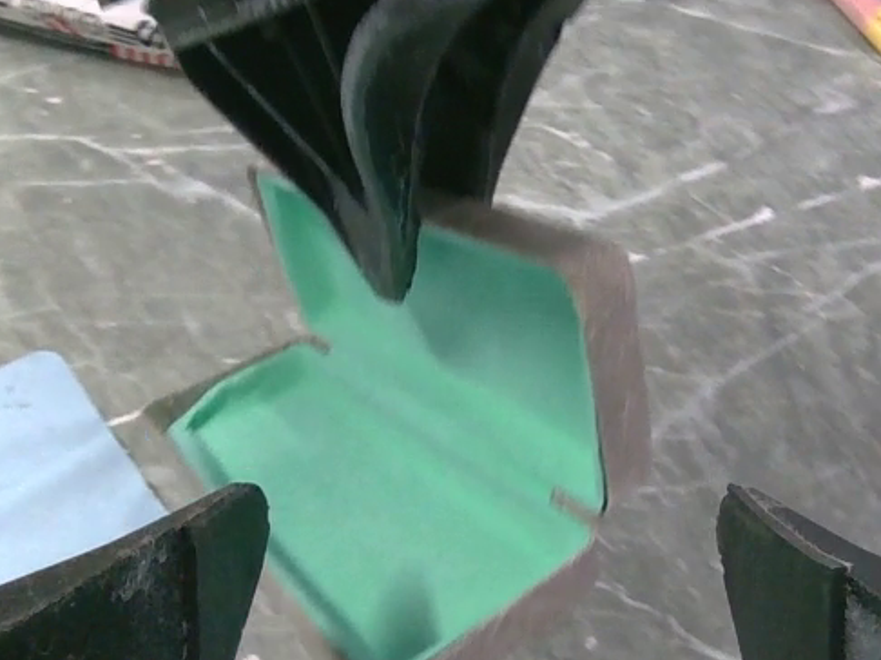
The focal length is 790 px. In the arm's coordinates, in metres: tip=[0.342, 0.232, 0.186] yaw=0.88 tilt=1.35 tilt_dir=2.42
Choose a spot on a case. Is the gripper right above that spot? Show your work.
Case: at (435, 430)
Going straight down, the gripper lands at: (473, 576)
Error right in the image ≈ -0.011 m
Error up in the image ≈ 0.052 m
Image right, in the arm's axes = (cos(yaw), sin(yaw)) = (cos(0.88), sin(0.88)) = (0.637, 0.771)
Image up, in the arm's axes = (-sin(yaw), cos(yaw)) = (-0.771, 0.637)
Move = error right · image right + error up · image up = -0.011 · (0.637, 0.771) + 0.052 · (-0.771, 0.637) = (-0.047, 0.025) m
New position = tip + move = (0.342, 0.232) + (-0.047, 0.025) = (0.295, 0.257) m
Distance to move = √((-0.047)² + 0.025²) = 0.053 m
Lined up (within 0.02 m)? 0.053 ≥ 0.02, so no
